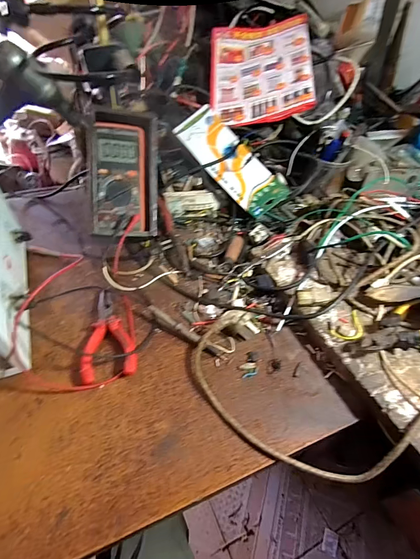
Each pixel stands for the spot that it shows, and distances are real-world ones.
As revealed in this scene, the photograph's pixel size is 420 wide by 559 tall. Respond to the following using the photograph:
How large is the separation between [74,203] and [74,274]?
0.207 meters

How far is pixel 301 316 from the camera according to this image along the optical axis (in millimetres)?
424

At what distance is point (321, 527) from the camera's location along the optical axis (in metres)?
0.954

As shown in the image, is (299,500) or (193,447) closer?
(193,447)

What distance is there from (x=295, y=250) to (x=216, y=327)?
20.7 cm

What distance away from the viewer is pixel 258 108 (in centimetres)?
63.5

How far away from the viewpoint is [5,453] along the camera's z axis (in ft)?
1.031

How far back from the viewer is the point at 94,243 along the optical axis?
21.04 inches

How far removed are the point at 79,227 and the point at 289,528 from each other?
1.066 meters

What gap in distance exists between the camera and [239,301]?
45.8cm

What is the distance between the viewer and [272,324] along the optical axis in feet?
1.458

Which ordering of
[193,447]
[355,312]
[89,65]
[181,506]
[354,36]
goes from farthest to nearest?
1. [354,36]
2. [89,65]
3. [355,312]
4. [193,447]
5. [181,506]

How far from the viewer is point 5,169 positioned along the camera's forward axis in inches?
75.68

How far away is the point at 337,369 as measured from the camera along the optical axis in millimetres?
390

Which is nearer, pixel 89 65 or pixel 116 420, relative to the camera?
pixel 116 420

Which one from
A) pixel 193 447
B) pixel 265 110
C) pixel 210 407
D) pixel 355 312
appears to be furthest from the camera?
pixel 265 110

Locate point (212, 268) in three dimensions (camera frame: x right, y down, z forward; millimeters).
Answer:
(4, -19, 515)

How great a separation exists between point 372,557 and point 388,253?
3.284ft

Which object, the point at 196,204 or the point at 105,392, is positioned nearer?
the point at 105,392

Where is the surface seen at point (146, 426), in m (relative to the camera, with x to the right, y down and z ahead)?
(-0.070, 0.164, 0.340)

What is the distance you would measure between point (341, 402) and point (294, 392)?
59 millimetres

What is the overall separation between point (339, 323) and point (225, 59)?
64.0 centimetres

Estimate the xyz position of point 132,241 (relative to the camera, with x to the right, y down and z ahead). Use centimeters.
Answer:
(-14.1, -7.0, 55.4)
